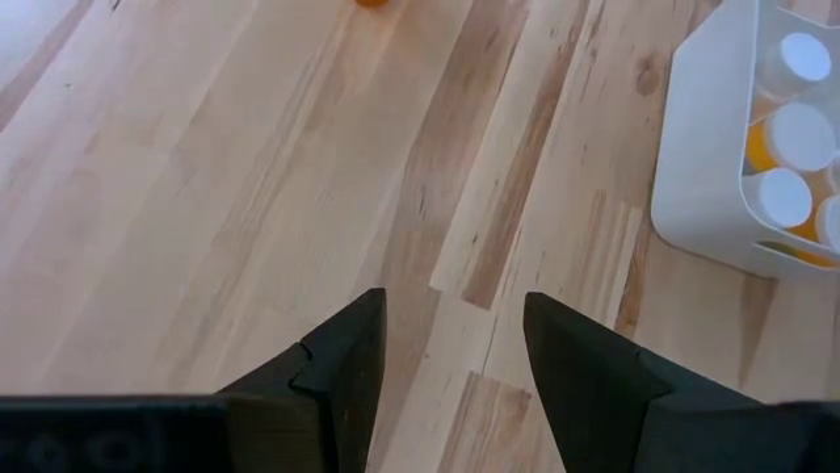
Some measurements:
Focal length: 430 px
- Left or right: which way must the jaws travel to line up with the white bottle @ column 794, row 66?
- right
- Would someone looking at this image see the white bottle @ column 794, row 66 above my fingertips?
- yes
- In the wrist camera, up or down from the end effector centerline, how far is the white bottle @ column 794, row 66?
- 6.8 cm up
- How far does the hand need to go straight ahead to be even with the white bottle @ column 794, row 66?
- 19.5 cm
